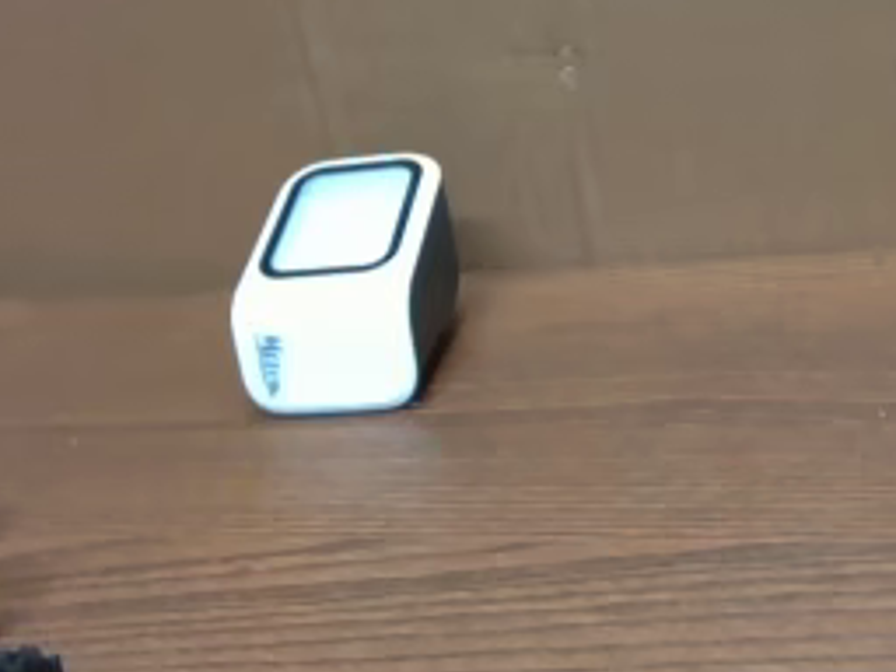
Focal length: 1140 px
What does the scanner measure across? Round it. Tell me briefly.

Width-wise, the scanner comes in at 11 cm.

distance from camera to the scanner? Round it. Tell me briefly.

In camera coordinates, the scanner has a depth of 53 cm.

